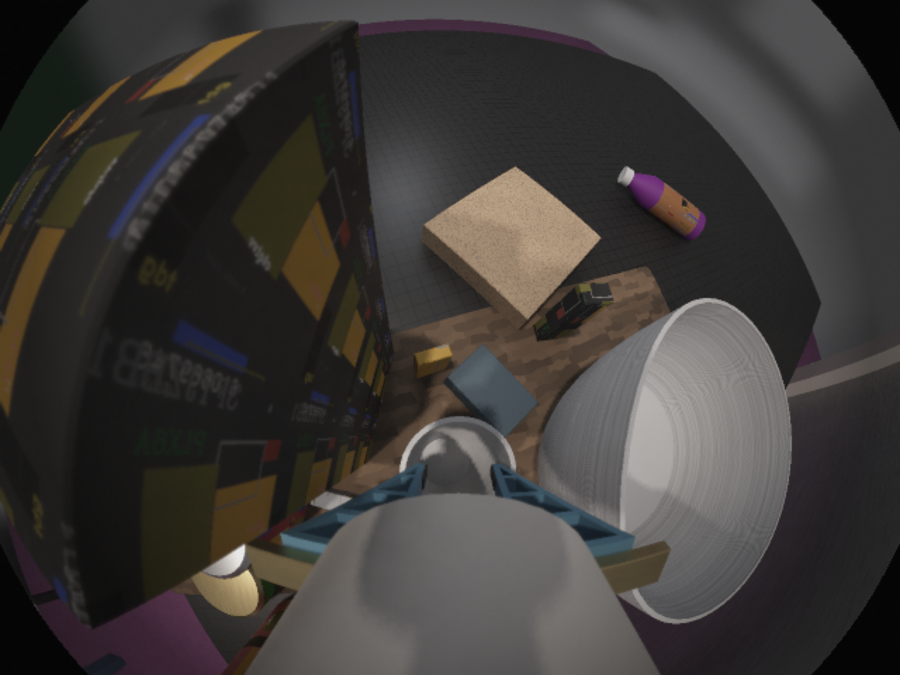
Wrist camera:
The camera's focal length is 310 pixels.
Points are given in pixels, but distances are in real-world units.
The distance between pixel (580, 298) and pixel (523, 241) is 11.0 cm.
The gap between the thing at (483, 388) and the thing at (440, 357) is 0.7 cm.
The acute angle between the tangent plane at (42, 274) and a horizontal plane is 0 degrees.
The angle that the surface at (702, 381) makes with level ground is 81 degrees.
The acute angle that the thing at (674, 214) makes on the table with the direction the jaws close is 24 degrees.
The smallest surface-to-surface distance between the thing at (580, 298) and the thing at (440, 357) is 9.6 cm.
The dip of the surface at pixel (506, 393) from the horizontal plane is 0 degrees.
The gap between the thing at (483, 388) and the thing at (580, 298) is 5.4 cm.
